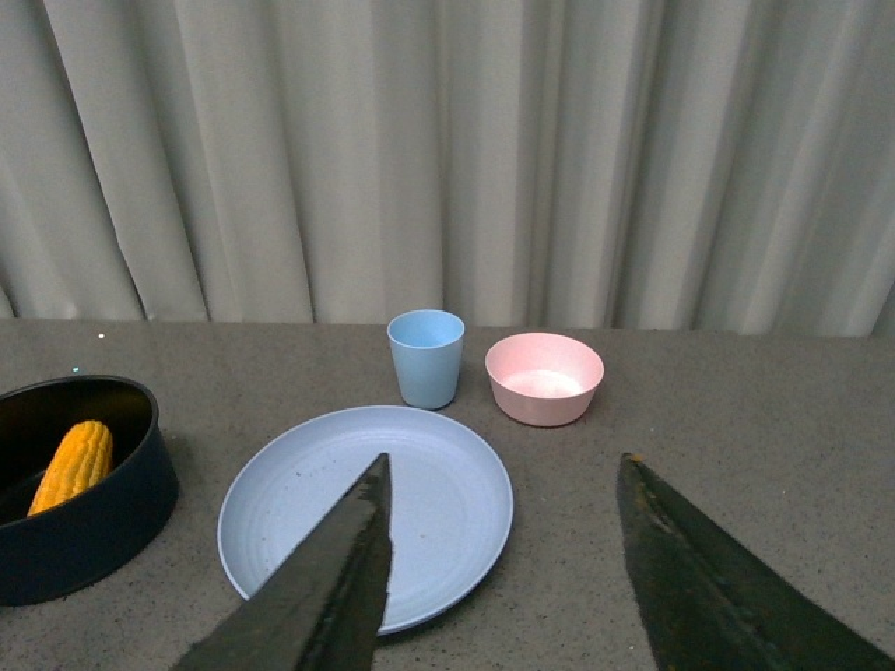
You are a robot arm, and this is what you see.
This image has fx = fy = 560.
Before approaching the pot at pixel (84, 516), the arm must first move 25 cm to the left and 22 cm down.
The pot at pixel (84, 516) is at a depth of 37 cm.
